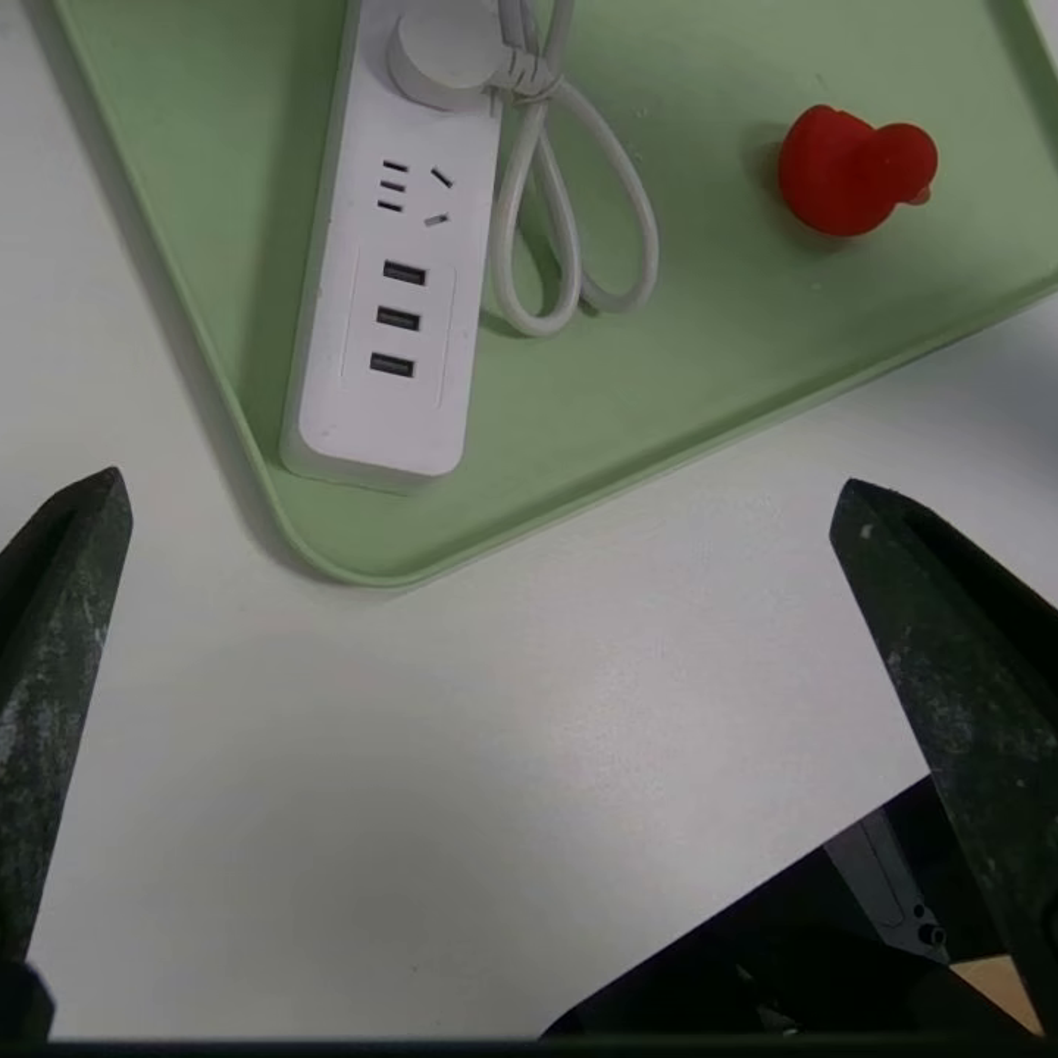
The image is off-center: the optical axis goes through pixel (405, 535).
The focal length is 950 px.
(1) Can you work out the 3D position of the power strip relative to the camera? Please use x forward, y left, z up and give the numbers in cm.
Solution: [27.6, -0.2, 11.0]
(2) Relative to the camera, where is the small red rubber duck? Axes are x forward, y left, z up; units are cm.
Solution: [33.3, -15.9, 13.0]
